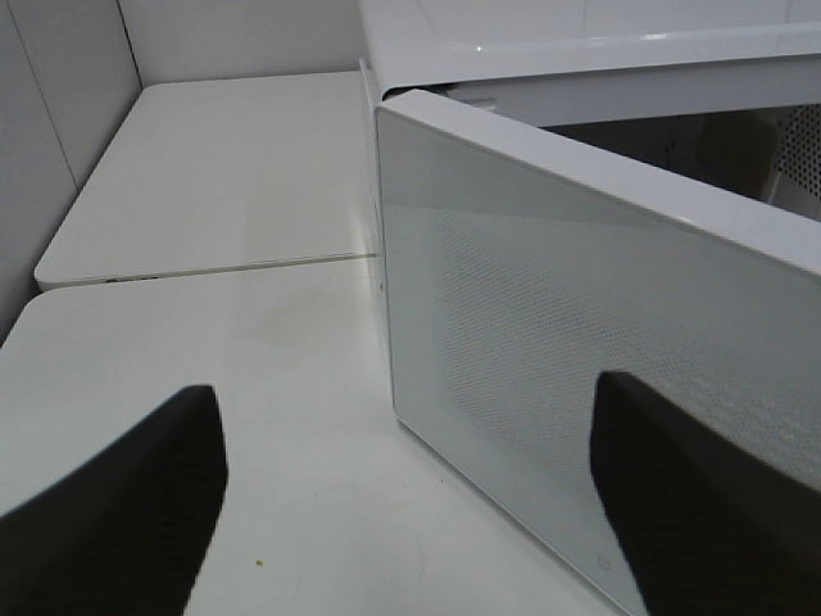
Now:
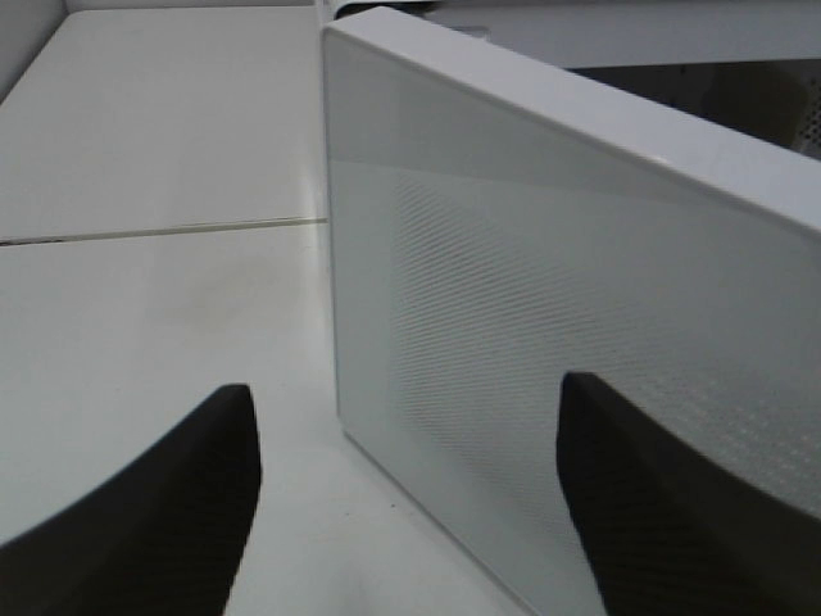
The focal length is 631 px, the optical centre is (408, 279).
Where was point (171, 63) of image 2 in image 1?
[235, 126]
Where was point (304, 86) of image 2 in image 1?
[351, 140]
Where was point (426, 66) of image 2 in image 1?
[452, 132]
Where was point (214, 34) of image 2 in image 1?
[270, 98]
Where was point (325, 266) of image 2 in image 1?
[376, 292]
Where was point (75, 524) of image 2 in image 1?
on the gripper
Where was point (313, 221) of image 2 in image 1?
[364, 256]
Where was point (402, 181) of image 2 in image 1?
[439, 213]
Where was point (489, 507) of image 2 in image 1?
[518, 469]
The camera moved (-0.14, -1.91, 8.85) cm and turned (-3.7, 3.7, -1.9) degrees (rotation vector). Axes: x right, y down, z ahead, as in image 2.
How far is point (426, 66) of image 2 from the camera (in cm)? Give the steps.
In image 1: (452, 132)
Lens distortion: small
With the camera's turn undone = (452, 132) rotated by (3.7, -3.7, 1.9) degrees = (417, 90)
Shift in y = 90 - 66 = 24 px
Pixels from centre = 90 - 279 = -189 px
Depth = (focal length · move down - pixels from centre · move ahead) / shift = (631 · (-1.91) - (-189) · 8.85) / 24 = (-1205.21 - (-1672.65)) / 24 = 467.44 / 24 = 19.5 cm
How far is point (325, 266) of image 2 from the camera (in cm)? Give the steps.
In image 1: (376, 292)
Lens distortion: small
With the camera's turn undone = (376, 292) rotated by (3.7, -3.7, 1.9) degrees = (335, 249)
Shift in y = 249 - 266 = -17 px
Pixels from centre = 249 - 279 = -30 px
Depth = (focal length · move down - pixels from centre · move ahead) / shift = (631 · (-1.91) - (-30) · 8.85) / (-17) = (-1205.21 - (-265.5)) / (-17) = -939.71 / (-17) = 55.3 cm
